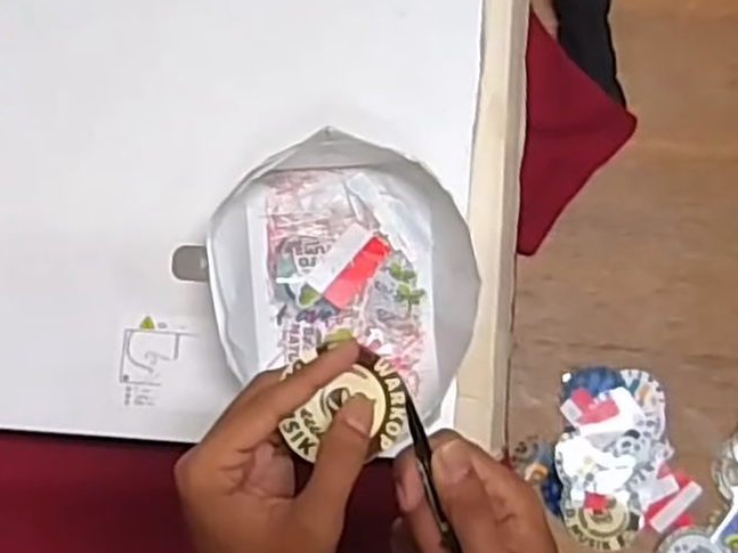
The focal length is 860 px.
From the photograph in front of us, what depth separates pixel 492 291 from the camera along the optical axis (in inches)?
22.75

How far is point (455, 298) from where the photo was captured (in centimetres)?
57.3

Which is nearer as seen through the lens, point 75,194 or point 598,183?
point 75,194

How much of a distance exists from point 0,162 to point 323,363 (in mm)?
329

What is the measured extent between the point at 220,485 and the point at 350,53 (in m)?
0.34

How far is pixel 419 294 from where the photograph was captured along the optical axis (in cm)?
56.9

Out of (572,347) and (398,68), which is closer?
(398,68)

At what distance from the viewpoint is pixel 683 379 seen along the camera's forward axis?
73.7 cm

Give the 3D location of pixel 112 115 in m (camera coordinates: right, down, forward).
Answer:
(-0.180, -0.111, 0.594)

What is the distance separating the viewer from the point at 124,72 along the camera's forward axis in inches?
23.65

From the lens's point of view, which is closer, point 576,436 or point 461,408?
point 461,408

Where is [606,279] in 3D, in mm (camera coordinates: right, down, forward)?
(199, 5, 750)

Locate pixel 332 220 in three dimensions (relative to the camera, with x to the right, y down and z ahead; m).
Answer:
(-0.026, -0.036, 0.576)

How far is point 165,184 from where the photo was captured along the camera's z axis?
0.58m

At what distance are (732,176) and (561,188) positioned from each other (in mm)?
145

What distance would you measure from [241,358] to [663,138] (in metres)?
0.44

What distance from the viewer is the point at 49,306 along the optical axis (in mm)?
570

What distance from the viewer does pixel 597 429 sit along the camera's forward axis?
72.4cm

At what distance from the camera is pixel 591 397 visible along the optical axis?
73.0 cm

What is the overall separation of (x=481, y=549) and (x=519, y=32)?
378 millimetres

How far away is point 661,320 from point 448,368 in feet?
0.86
